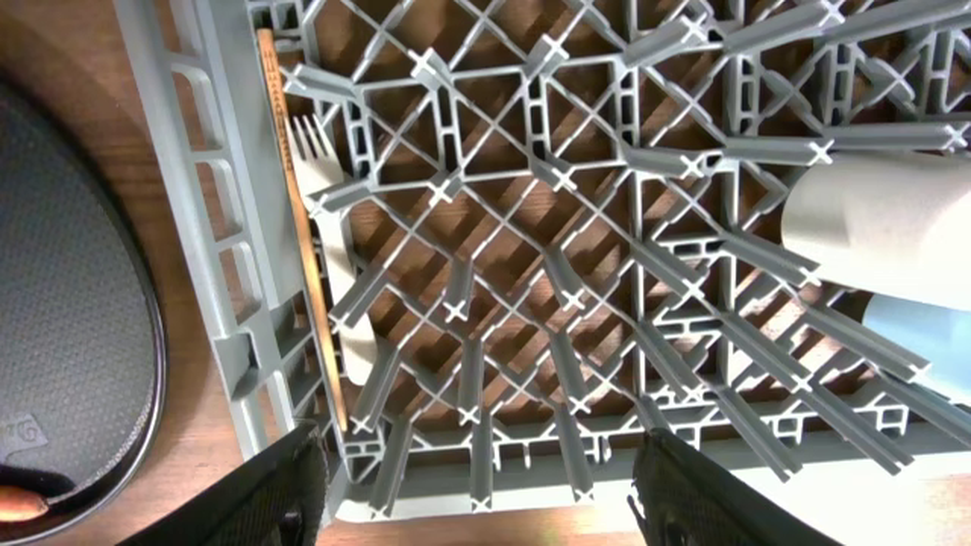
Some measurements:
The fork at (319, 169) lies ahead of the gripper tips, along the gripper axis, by 194 millimetres.
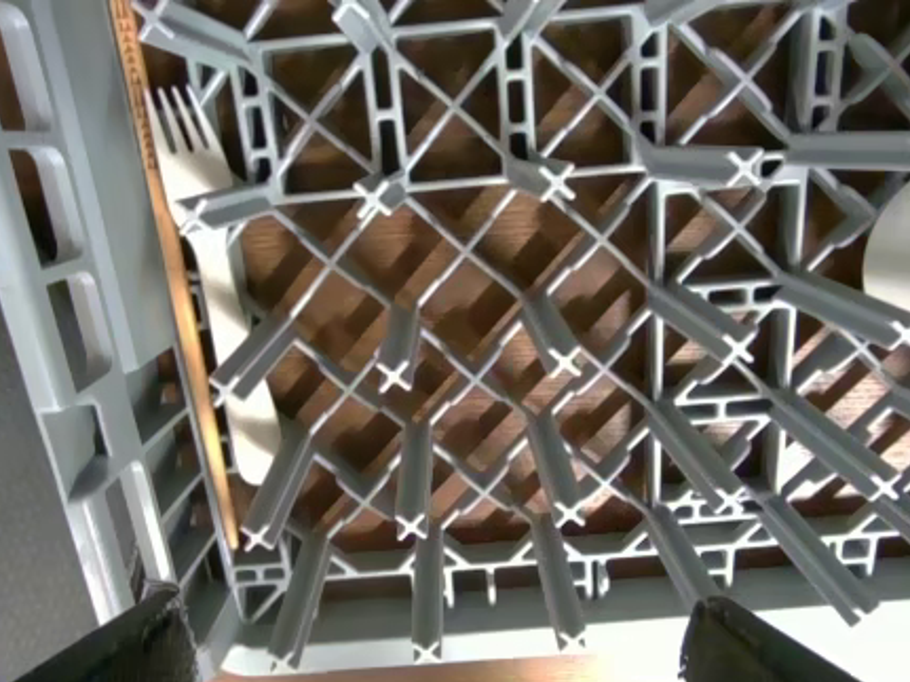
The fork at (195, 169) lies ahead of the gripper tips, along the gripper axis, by 188 millimetres.
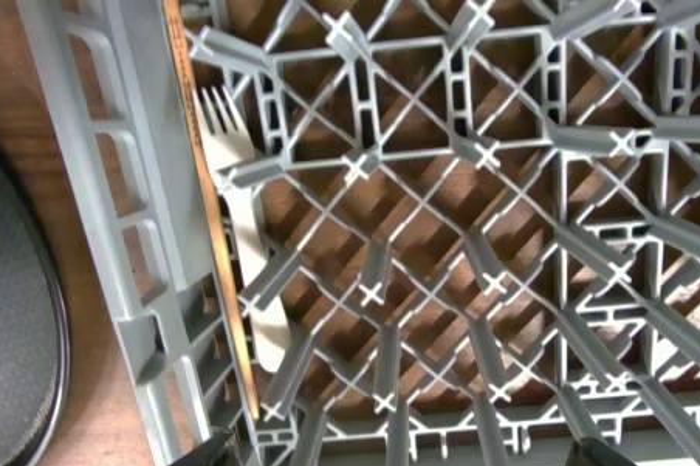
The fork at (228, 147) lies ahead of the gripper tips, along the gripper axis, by 190 millimetres.
